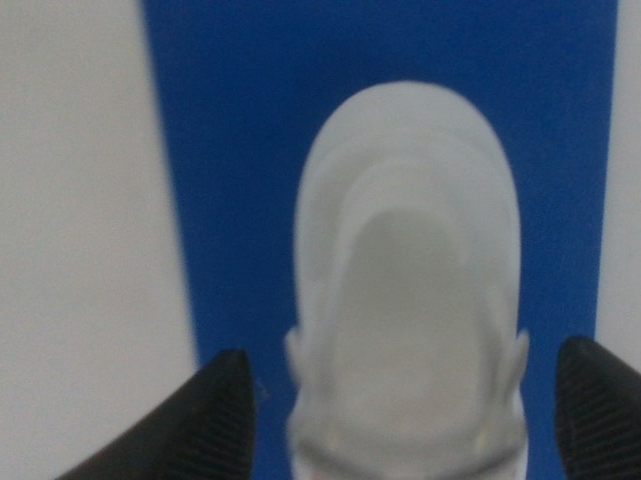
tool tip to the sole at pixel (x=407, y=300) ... 4.6 cm
